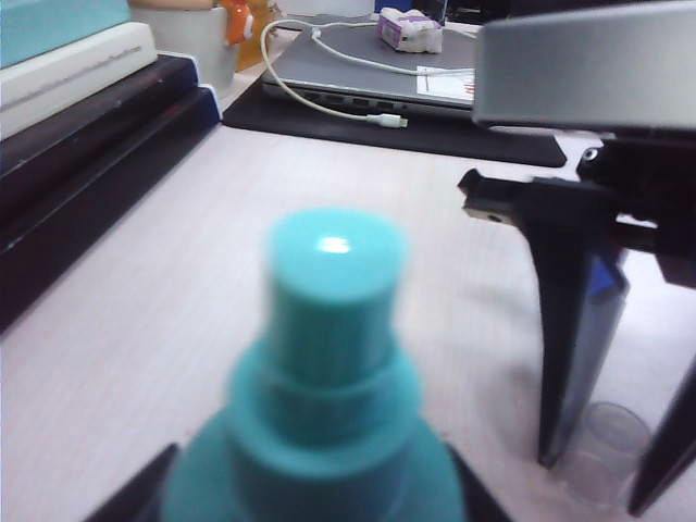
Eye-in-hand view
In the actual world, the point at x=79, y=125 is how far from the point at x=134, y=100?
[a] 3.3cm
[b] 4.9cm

[b]

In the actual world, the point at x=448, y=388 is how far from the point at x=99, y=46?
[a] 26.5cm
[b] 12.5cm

[a]

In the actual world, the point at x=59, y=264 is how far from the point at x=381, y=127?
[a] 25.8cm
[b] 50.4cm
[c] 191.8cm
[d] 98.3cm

[a]

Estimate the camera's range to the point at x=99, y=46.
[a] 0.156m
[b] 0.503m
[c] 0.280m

[c]

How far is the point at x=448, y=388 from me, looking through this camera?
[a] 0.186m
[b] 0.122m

[a]

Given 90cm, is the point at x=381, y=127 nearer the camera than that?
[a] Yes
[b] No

[a]

